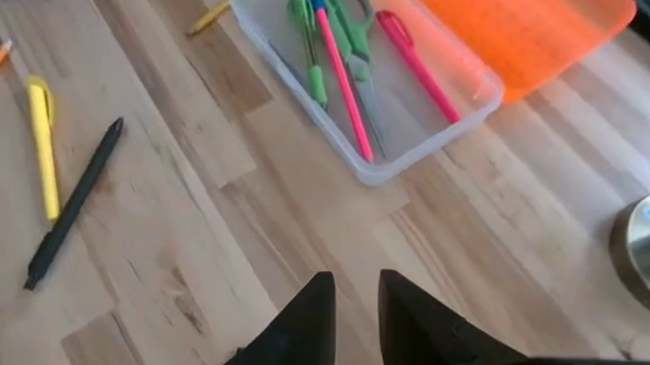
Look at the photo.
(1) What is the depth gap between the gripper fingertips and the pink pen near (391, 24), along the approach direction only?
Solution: roughly 29.4 centimetres
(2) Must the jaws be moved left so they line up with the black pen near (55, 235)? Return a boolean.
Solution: true
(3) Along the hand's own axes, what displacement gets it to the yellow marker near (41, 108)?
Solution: left by 23.2 centimetres, up by 2.5 centimetres, forward by 23.8 centimetres
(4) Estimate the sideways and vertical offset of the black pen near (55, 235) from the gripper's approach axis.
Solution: left by 19.6 centimetres, down by 5.7 centimetres
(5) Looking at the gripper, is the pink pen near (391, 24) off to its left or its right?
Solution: right
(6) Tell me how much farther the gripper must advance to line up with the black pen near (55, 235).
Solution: roughly 16.7 centimetres
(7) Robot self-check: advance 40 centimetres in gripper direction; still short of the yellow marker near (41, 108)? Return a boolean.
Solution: false
